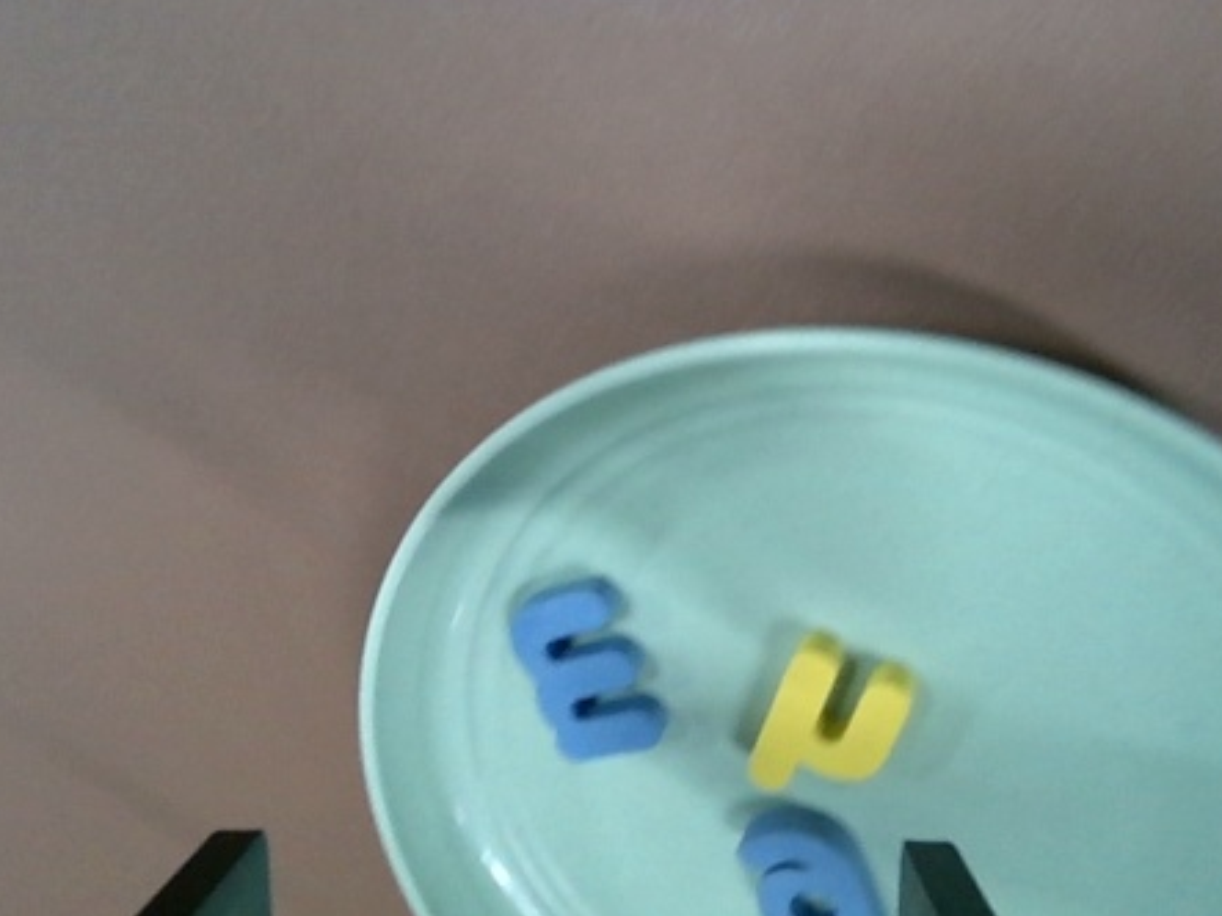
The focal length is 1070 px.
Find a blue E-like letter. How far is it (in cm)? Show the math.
Location: (586, 669)
Opposite edges: (536, 692), (638, 649)
Span in the image = sqrt((638 - 536)^2 + (692 - 649)^2) = 111 px
Physical span: about 2.4 cm
Distance = focal length * physical span / span in the image = 1070 * 2.4 / 111 = 23.1 cm
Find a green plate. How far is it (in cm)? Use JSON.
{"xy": [1146, 531], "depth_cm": 17.4}
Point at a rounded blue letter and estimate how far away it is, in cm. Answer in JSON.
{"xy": [815, 878], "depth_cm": 21.6}
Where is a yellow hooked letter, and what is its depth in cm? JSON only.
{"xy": [798, 713], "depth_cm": 20.0}
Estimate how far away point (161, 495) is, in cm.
25.4
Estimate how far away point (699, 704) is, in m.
0.22
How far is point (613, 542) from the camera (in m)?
0.21
